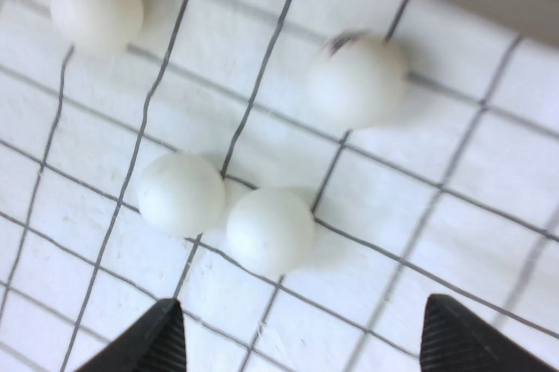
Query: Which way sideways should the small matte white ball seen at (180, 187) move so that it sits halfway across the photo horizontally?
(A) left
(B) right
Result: (B)
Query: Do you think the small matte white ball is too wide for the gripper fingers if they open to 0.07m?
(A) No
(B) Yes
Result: (A)
